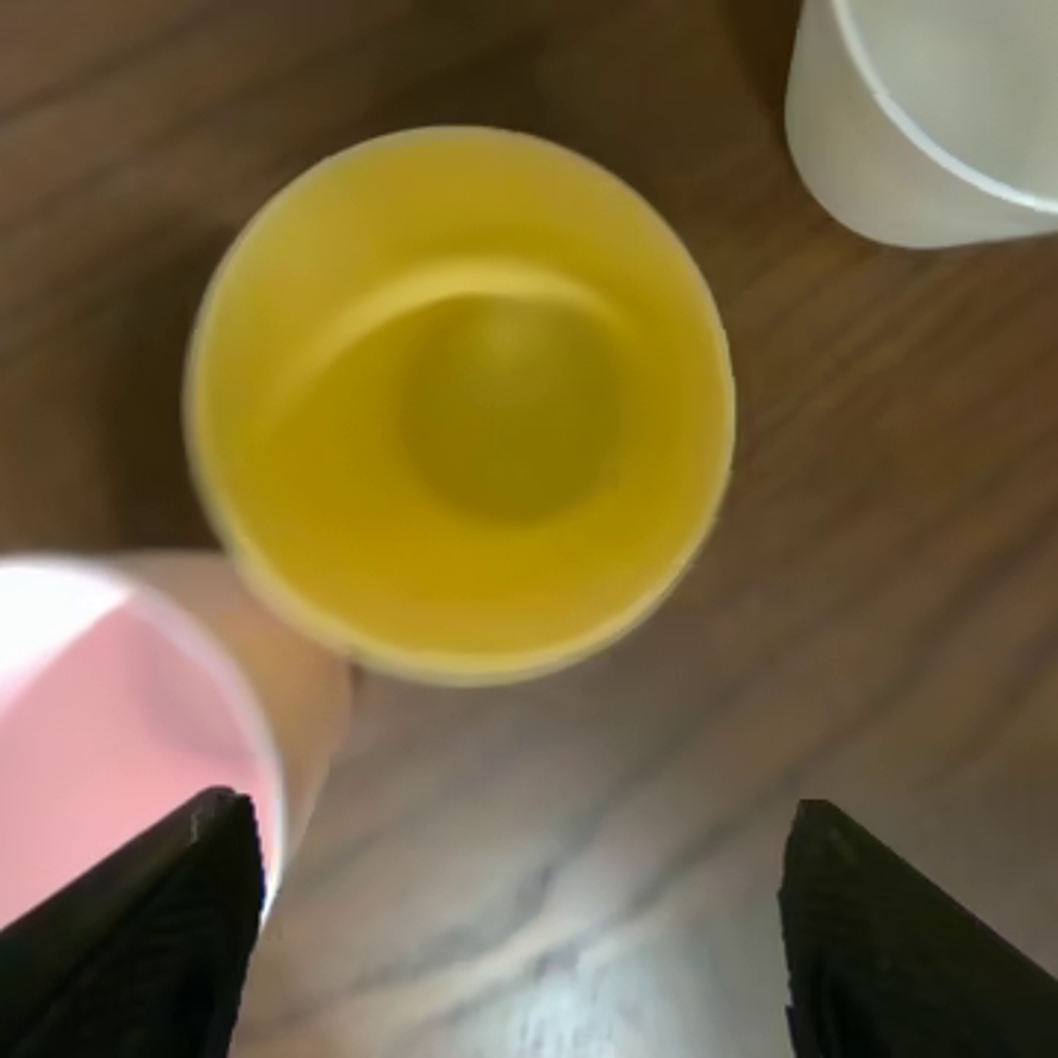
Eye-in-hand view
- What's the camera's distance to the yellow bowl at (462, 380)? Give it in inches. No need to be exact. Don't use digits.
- Eight inches.
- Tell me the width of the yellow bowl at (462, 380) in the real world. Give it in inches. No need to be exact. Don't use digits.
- Three inches.
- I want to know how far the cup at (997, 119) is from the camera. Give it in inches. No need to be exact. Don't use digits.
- Eight inches.
